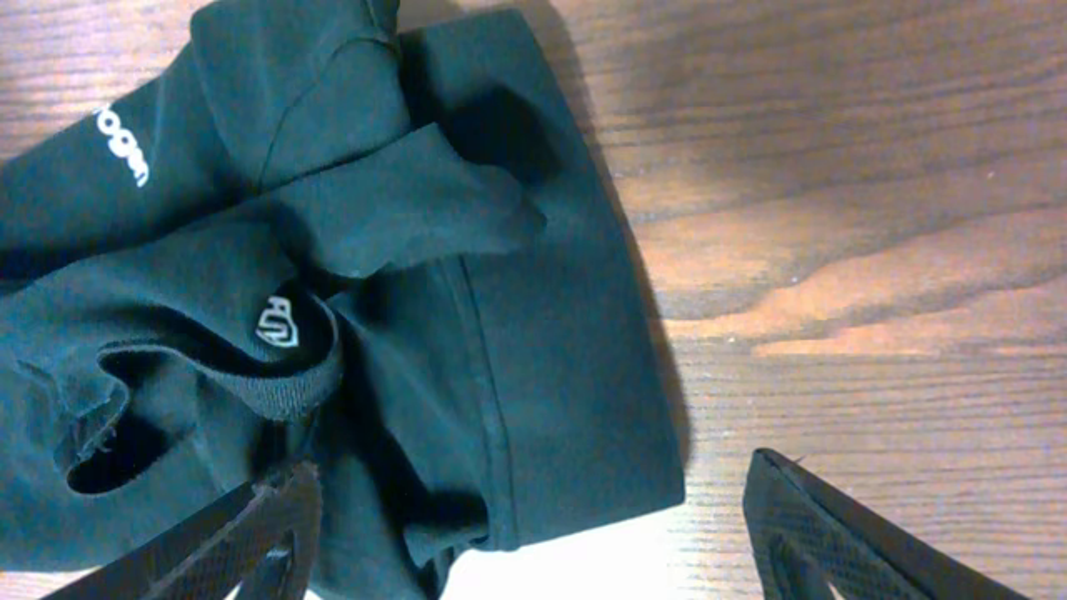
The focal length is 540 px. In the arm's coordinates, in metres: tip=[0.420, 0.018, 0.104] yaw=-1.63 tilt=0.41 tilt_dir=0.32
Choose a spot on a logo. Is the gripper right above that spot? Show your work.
Logo: at (275, 330)
Spot straight below the gripper: (573, 382)
Error right in the picture: about -0.086 m
Error up in the picture: about 0.021 m
Picture right, in the arm's axes = (cos(yaw), sin(yaw)) = (cos(-1.63), sin(-1.63)) = (-0.059, -0.998)
Picture up, in the arm's axes = (-sin(yaw), cos(yaw)) = (0.998, -0.059)
Move = error right * picture right + error up * picture up = -0.086 * (-0.059, -0.998) + 0.021 * (0.998, -0.059) = (0.026, 0.085) m
Target = tip + move = (0.420, 0.018) + (0.026, 0.085) = (0.446, 0.103) m
Length of the move = sqrt(0.026^2 + 0.085^2) = 0.089 m
Lined up (within 0.02 m)? 0.089 >= 0.02, so no
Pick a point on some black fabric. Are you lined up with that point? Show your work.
Black fabric: at (342, 297)
Spot straight below the gripper: (573, 382)
Error right in the picture: about -0.085 m
Error up in the picture: about 0.029 m
Picture right, in the arm's axes = (cos(yaw), sin(yaw)) = (cos(-1.63), sin(-1.63)) = (-0.059, -0.998)
Picture up, in the arm's axes = (-sin(yaw), cos(yaw)) = (0.998, -0.059)
Move = error right * picture right + error up * picture up = -0.085 * (-0.059, -0.998) + 0.029 * (0.998, -0.059) = (0.034, 0.083) m
Target = tip + move = (0.420, 0.018) + (0.034, 0.083) = (0.454, 0.101) m
Length of the move = sqrt(0.034^2 + 0.083^2) = 0.090 m
Lined up (within 0.02 m)? 0.090 >= 0.02, so no
